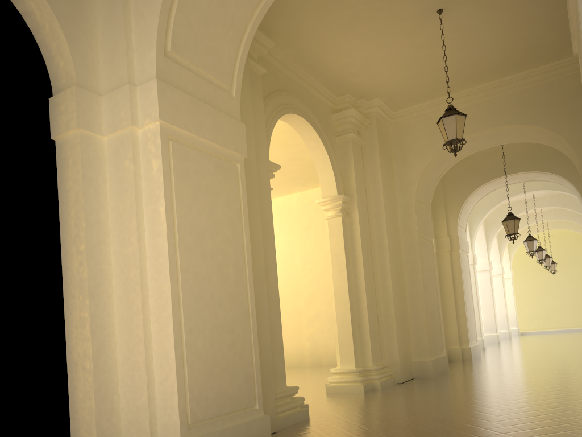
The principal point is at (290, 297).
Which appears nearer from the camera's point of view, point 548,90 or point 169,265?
point 169,265

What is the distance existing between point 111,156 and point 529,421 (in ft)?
19.2

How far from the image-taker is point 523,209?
23400mm

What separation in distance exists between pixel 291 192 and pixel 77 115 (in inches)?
569

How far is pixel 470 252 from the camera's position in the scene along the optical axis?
20885 mm

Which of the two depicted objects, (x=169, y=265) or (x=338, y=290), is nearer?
(x=169, y=265)

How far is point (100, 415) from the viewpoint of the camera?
4.83 m

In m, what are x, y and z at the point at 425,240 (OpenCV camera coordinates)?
(3.48, -1.47, 12.82)

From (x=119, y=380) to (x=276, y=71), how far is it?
680 cm

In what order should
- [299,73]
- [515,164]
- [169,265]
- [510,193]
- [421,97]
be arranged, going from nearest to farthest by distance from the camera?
[169,265] < [299,73] < [421,97] < [515,164] < [510,193]

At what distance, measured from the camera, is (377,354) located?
1121cm

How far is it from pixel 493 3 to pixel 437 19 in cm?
91

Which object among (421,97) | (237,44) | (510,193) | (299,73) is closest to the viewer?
(237,44)

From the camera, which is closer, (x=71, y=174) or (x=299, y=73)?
(x=71, y=174)

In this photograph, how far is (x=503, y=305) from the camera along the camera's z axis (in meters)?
27.3

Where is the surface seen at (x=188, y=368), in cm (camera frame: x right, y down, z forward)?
(-102, 70, 494)

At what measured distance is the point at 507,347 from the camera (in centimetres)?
2054

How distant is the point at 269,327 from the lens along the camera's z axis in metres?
7.61

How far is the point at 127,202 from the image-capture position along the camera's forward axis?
504 cm

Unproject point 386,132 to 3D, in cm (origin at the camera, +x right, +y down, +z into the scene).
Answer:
(236, -410, 1233)

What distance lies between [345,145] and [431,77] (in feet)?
7.51

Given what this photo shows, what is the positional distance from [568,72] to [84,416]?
37.3 feet

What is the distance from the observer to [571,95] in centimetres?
1054
